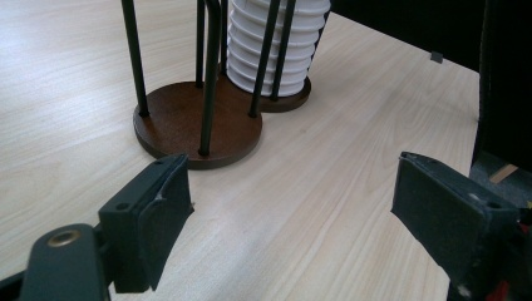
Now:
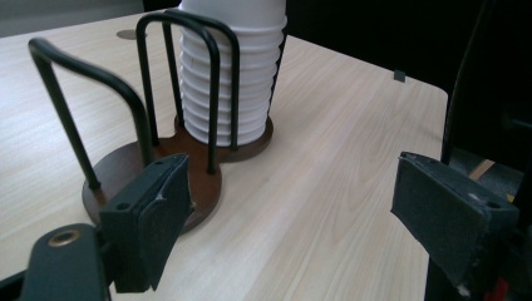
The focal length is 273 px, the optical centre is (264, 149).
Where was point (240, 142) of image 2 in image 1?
[281, 93]
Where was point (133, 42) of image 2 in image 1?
out of view
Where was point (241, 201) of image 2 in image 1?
[279, 146]
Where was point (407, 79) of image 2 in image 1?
[444, 61]
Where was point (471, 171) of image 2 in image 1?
[492, 174]
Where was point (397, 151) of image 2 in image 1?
[431, 123]
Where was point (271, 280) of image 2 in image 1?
[308, 215]
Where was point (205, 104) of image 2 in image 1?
[252, 49]
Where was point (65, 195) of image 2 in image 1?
[116, 120]
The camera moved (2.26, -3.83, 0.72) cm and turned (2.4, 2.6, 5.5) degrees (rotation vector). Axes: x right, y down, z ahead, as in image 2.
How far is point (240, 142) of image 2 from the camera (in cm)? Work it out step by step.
Match in image 1: (281, 93)
Lens distortion: small
Corrected for the turn = (281, 93) rotated by (-2.4, -2.6, -5.5) degrees = (264, 104)
Disparity in y = 104 - 142 = -38 px
Pixels from centre = 104 - 149 = -45 px
Depth = (focal length * move down - pixels from centre * move ahead) / disparity = (273 * (-3.83) - (-45) * 0.72) / (-38) = (-1045.59 - (-32.4)) / (-38) = -1013.19 / (-38) = 26.7 cm
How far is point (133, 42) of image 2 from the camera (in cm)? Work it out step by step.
Match in image 1: out of view, so can't triangulate
Depth ≈ 44.2 cm
